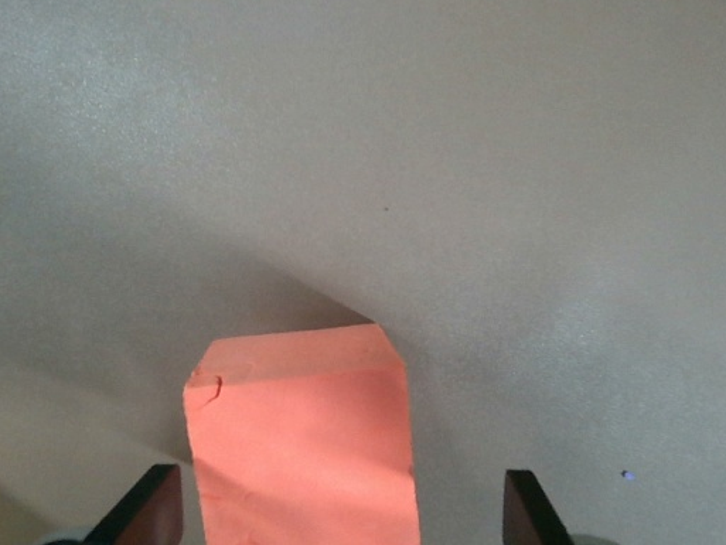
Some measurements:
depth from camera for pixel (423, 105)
0.204 m
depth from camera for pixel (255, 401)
0.150 m
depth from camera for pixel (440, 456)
0.221 m
